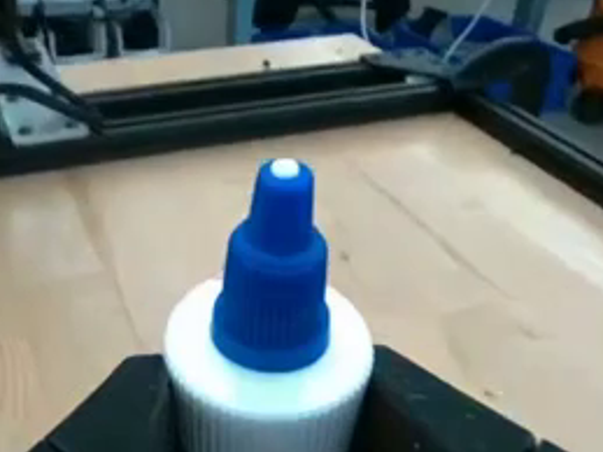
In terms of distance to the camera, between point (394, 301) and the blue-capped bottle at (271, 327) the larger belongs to point (394, 301).
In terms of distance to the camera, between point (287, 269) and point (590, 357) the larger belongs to point (590, 357).
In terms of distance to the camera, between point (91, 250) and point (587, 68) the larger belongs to point (587, 68).
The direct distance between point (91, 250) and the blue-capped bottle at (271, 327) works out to 32.5 centimeters.
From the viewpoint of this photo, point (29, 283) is 36.7 centimeters away.
